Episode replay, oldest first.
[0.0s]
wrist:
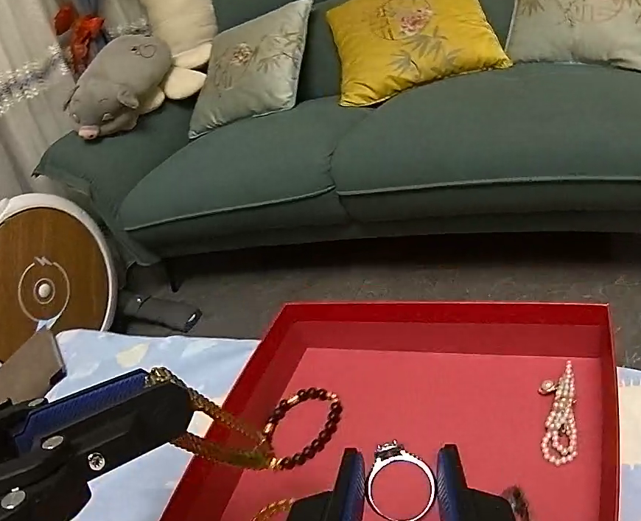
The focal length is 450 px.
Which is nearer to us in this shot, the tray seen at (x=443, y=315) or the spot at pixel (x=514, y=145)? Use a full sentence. The nearer to the camera, of the tray seen at (x=443, y=315) and the spot at pixel (x=514, y=145), is the tray seen at (x=443, y=315).
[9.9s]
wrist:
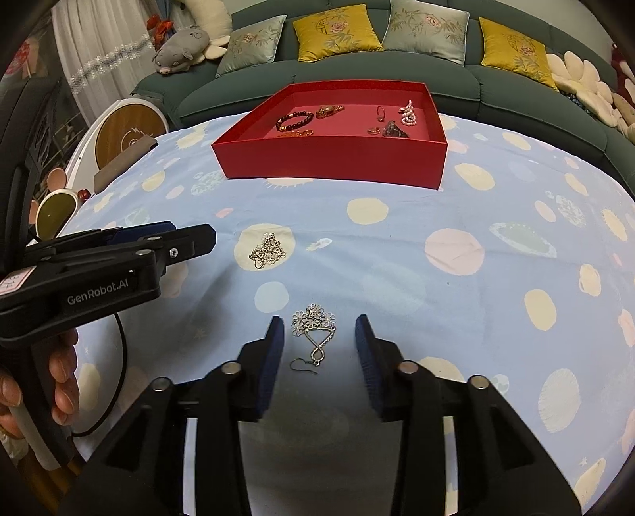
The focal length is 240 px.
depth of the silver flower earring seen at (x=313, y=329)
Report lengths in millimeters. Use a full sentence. The camera sees the silver flower earring seen at (x=313, y=329) at a depth of 147 millimetres.
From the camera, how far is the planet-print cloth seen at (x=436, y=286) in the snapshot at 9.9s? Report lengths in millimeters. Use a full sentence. From where the picture was taken, the planet-print cloth seen at (x=436, y=286) in the snapshot at 9.9s is about 149 millimetres away.
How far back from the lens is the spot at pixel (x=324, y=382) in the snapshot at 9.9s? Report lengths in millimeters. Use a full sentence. In camera coordinates, the spot at pixel (x=324, y=382) in the snapshot at 9.9s has a depth of 125 millimetres.
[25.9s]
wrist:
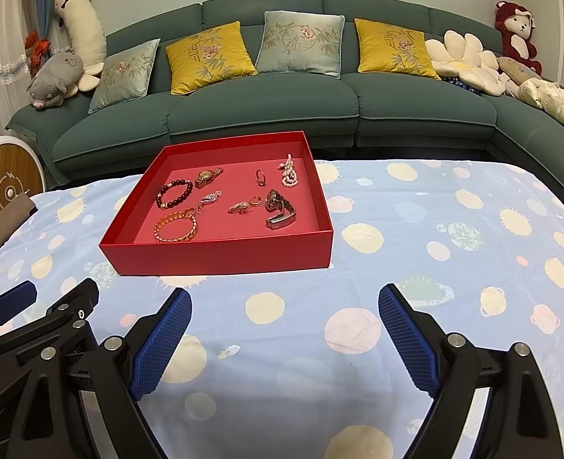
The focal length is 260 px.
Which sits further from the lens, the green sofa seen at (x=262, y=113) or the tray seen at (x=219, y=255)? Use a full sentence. From the camera's viewpoint, the farther of the tray seen at (x=219, y=255) and the green sofa seen at (x=262, y=113) is the green sofa.
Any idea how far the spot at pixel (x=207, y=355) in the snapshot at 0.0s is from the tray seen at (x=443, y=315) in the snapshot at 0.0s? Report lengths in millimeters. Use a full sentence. The straight-line distance between the spot at pixel (x=207, y=355) in the snapshot at 0.0s and the tray seen at (x=443, y=315) in the snapshot at 0.0s is 234 millimetres.
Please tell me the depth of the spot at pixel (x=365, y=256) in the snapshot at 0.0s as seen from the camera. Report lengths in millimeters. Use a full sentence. Relative to the camera, the spot at pixel (x=365, y=256) in the snapshot at 0.0s sits at a depth of 1215 millimetres.
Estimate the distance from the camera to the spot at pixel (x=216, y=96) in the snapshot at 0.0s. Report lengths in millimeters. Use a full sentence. From where the picture was taken, the spot at pixel (x=216, y=96) in the snapshot at 0.0s is about 1325 millimetres away.
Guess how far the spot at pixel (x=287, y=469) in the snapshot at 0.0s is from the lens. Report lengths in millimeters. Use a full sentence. From where the picture was taken, the spot at pixel (x=287, y=469) in the snapshot at 0.0s is about 282 millimetres away.
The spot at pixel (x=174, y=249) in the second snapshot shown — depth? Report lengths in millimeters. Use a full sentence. The range from the camera to the spot at pixel (x=174, y=249) in the second snapshot shown is 113 millimetres.
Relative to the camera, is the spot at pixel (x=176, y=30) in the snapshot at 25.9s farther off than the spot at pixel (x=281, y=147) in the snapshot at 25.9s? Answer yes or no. yes
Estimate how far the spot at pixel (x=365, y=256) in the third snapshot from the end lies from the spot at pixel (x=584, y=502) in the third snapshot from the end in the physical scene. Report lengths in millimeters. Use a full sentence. As the crow flies, the spot at pixel (x=584, y=502) in the third snapshot from the end to the spot at pixel (x=365, y=256) in the third snapshot from the end is 1038 millimetres.
